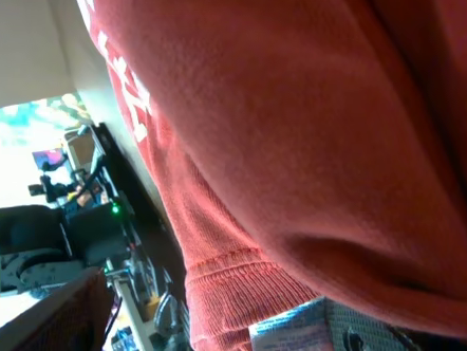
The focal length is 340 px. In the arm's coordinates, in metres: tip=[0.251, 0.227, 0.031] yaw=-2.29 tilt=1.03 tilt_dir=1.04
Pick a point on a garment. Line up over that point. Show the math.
Garment: at (395, 185)
Where the gripper would land: (263, 263)
Gap right in the image: about 0.024 m
Gap up in the image: about 0.040 m
Image right, in the arm's axes = (cos(yaw), sin(yaw)) = (cos(-2.29), sin(-2.29)) = (-0.659, -0.752)
Image up, in the arm's axes = (-sin(yaw), cos(yaw)) = (0.752, -0.659)
Move = gap right * image right + gap up * image up = 0.024 * (-0.659, -0.752) + 0.040 * (0.752, -0.659) = (0.014, -0.044) m
New position = tip + move = (0.251, 0.227) + (0.014, -0.044) = (0.265, 0.183) m
Distance to move = sqrt(0.014^2 + (-0.044)^2) = 0.046 m
Lined up before the move (within 0.02 m)? 0.046 >= 0.02, so no
